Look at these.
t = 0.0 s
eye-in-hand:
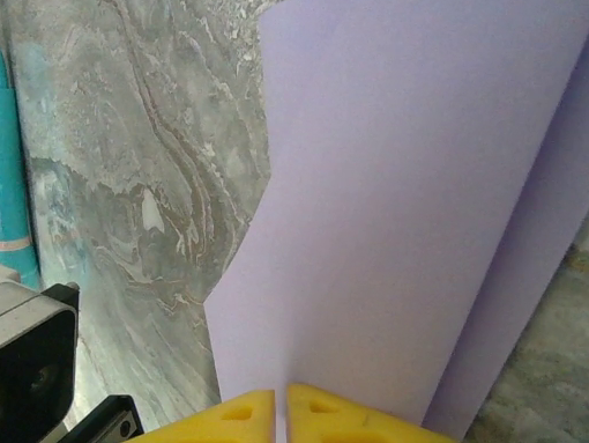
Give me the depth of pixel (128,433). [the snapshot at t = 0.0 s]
The camera is 0.180 m from pixel (128,433).

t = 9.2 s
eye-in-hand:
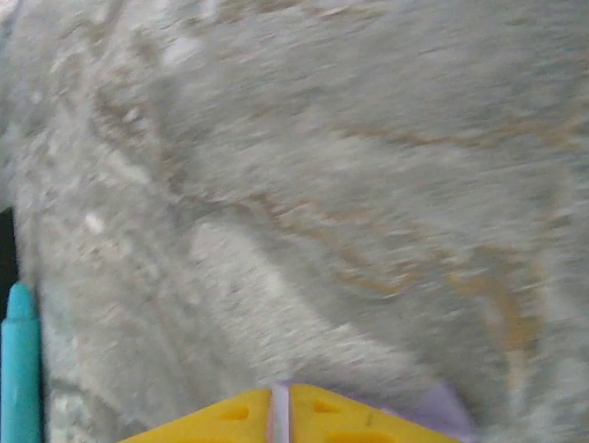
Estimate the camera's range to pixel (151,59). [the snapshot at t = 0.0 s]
Its depth is about 0.159 m.

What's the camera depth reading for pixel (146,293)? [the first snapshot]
Somewhere near 0.202 m.

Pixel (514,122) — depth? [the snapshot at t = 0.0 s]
It's about 0.065 m away.

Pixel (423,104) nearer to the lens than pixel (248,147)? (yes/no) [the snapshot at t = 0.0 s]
Yes.

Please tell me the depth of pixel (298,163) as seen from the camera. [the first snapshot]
Estimated at 0.095 m.

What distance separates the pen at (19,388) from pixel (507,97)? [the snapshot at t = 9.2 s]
Around 0.484 m.

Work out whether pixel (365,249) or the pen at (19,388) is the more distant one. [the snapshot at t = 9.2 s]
The pen at (19,388) is deeper.

